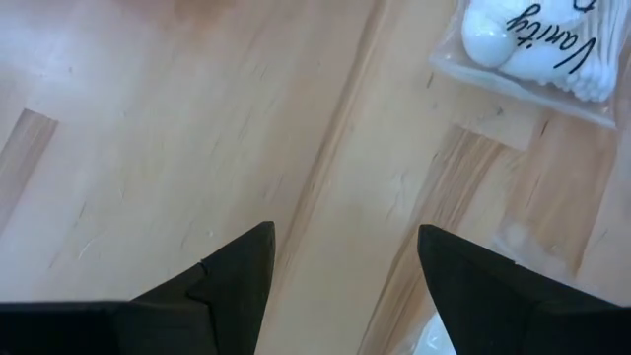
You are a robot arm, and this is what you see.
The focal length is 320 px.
So how far away from us is the pouch @ column 537, row 44 in this picture?
approx. 14.9 centimeters
Give me the direct distance from the pouch @ column 537, row 44 to point column 131, row 43.
approx. 21.1 centimeters
the camera and point column 92, row 223 less than 33 centimeters apart? Reply YES or NO.
YES
Let me know the depth of point column 519, row 222.
approx. 16.1 centimeters
How far into the scene is point column 403, row 292, counting from the camera?
approx. 16.0 centimeters
